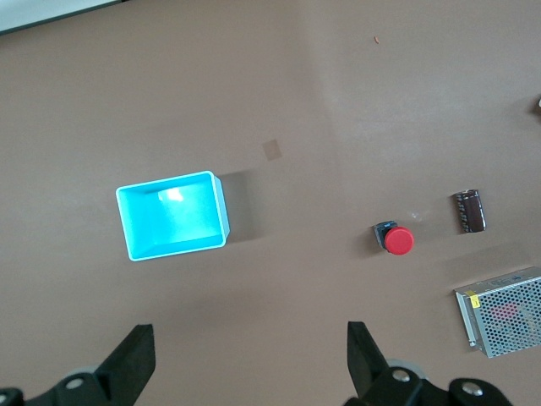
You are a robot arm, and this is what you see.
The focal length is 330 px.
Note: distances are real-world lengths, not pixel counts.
Euclidean the point at (x=361, y=162)–the point at (x=370, y=216) ... 3.4 inches
Euclidean the point at (x=515, y=227)–the cyan bin near (x=173, y=216) ... 21.1 inches
Euclidean the point at (x=292, y=123)–the point at (x=480, y=343) ... 17.4 inches
Euclidean the point at (x=8, y=160)–the point at (x=57, y=132) ... 3.9 inches
